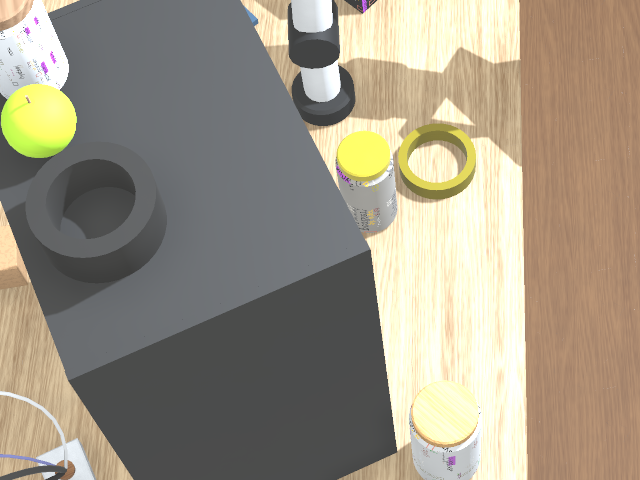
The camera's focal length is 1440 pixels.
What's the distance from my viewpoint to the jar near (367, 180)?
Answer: Roughly 168 cm
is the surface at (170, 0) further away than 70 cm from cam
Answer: Yep
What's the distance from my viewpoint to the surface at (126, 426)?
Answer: Roughly 129 cm
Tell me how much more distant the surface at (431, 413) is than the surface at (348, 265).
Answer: Roughly 31 cm
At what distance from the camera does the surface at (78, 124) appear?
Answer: Roughly 128 cm
